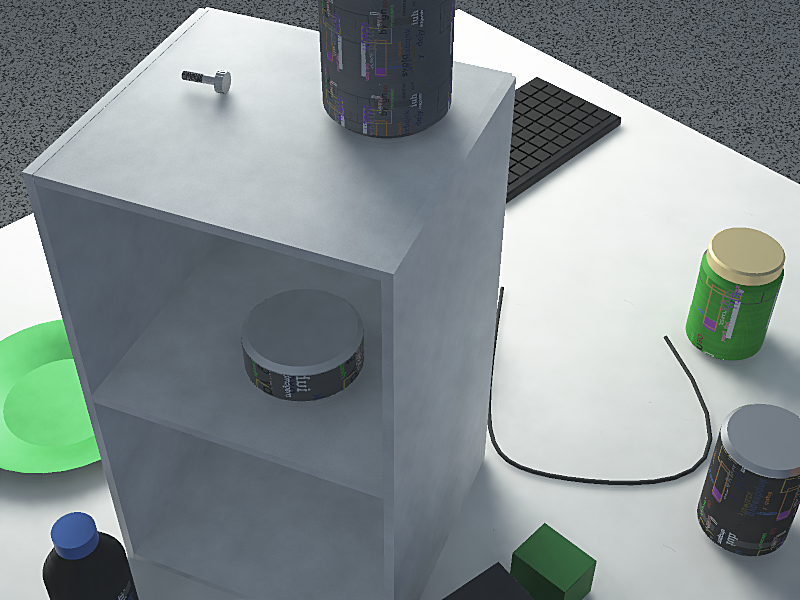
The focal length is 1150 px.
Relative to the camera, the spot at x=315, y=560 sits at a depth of 917mm.
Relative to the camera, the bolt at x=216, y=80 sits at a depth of 716mm.
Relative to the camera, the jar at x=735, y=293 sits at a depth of 1027mm.
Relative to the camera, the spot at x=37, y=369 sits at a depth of 1074mm.
